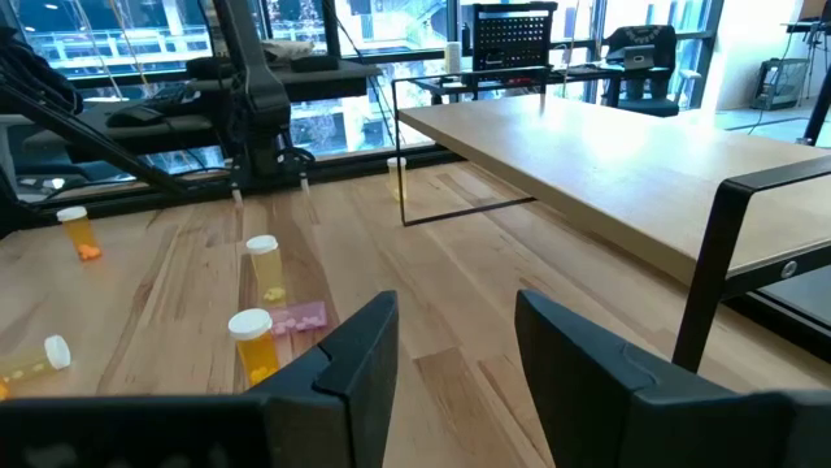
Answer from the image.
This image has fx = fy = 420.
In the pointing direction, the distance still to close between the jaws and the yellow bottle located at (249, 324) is 13.9 centimetres.
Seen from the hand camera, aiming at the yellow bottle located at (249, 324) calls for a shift down.
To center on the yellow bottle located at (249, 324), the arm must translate left.
